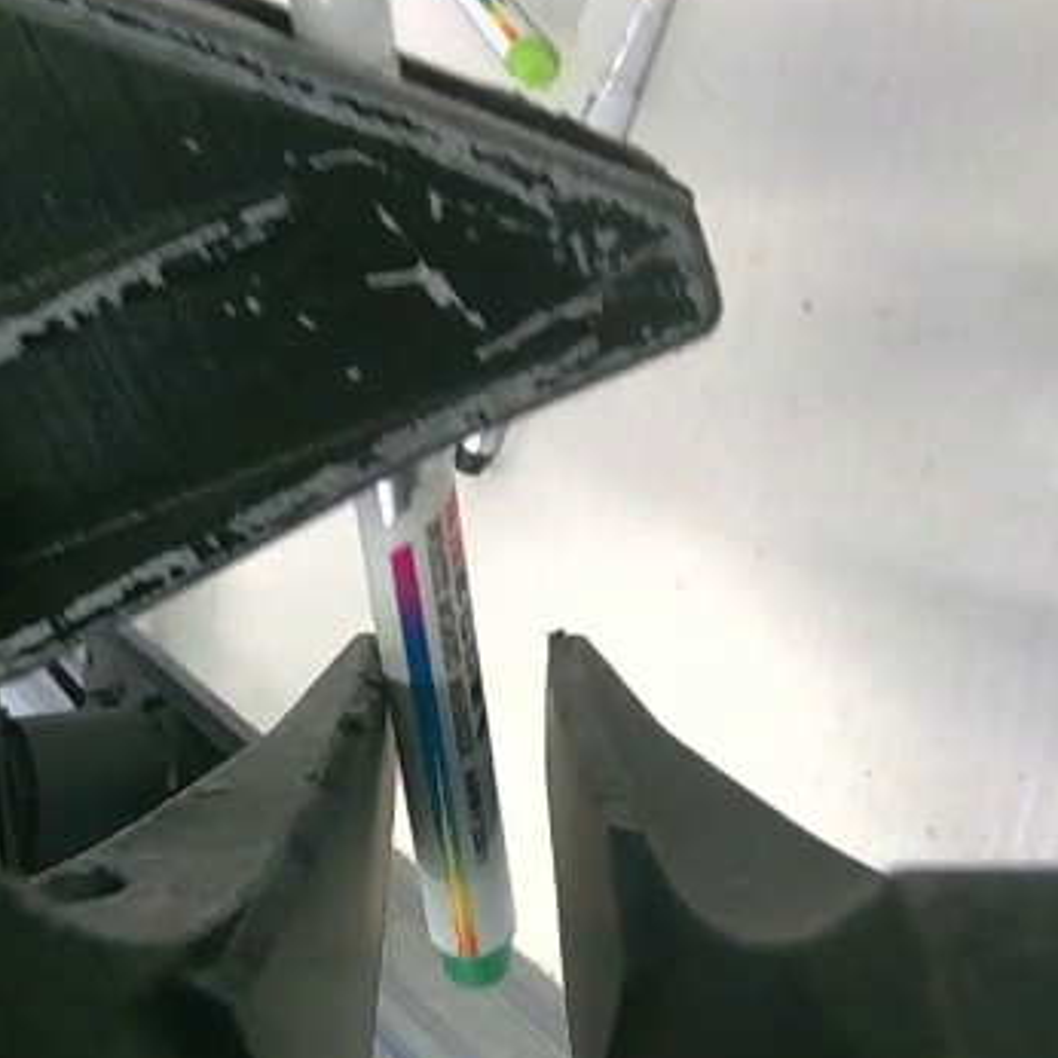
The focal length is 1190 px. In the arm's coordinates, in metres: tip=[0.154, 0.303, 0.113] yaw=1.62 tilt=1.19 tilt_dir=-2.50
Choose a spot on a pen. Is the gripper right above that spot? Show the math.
Pen: at (408, 533)
Going straight down, the gripper lands at: (934, 629)
Gap right in the image ≈ 0.021 m (as if seen from straight overhead; perspective puts the point's pixel left of the landing spot)
Gap up in the image ≈ 0.016 m
Image right, in the arm's axes = (cos(yaw), sin(yaw)) = (cos(1.62), sin(1.62)) = (-0.049, 0.999)
Image up, in the arm's axes = (-sin(yaw), cos(yaw)) = (-0.999, -0.049)
Move = gap right × image right + gap up × image up = 0.021 × (-0.049, 0.999) + 0.016 × (-0.999, -0.049) = (-0.017, 0.020) m
Goal = tip + move = (0.154, 0.303) + (-0.017, 0.020) = (0.137, 0.323) m
Length of the move = √((-0.017)² + 0.020²) = 0.026 m
Lined up (within 0.02 m)? 0.026 ≥ 0.02, so no
